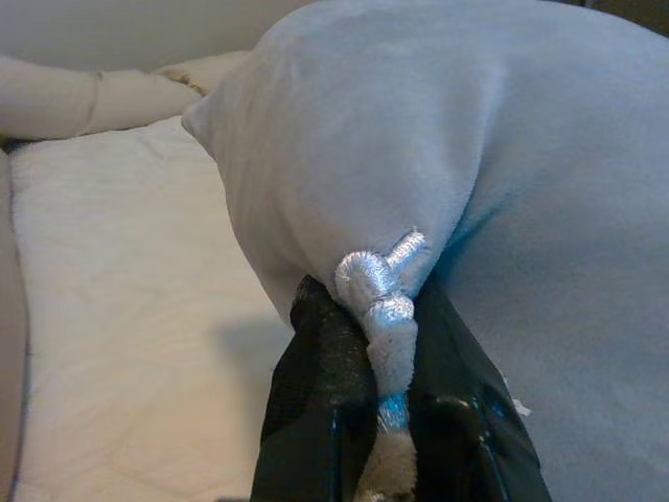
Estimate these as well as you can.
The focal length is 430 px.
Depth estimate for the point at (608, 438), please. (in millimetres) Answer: about 80 mm
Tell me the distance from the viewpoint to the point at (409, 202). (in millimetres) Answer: about 82 mm
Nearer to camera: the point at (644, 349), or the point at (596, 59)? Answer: the point at (644, 349)
